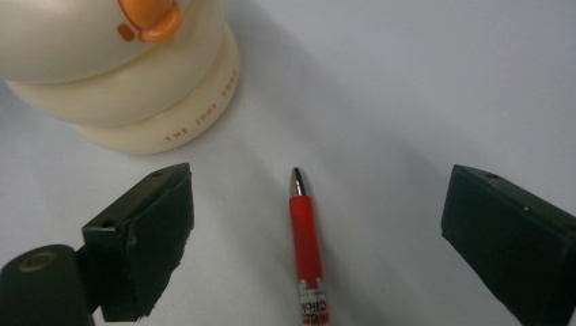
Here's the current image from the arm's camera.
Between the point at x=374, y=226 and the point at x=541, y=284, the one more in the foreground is the point at x=541, y=284.
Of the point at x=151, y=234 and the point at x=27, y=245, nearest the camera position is the point at x=151, y=234.
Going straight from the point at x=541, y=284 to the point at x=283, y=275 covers 10.1 centimeters.
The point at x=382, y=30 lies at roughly 18.7 centimeters from the camera.
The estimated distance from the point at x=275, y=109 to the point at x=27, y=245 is 15.3 centimeters.
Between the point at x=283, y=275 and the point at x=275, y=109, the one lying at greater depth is the point at x=275, y=109.
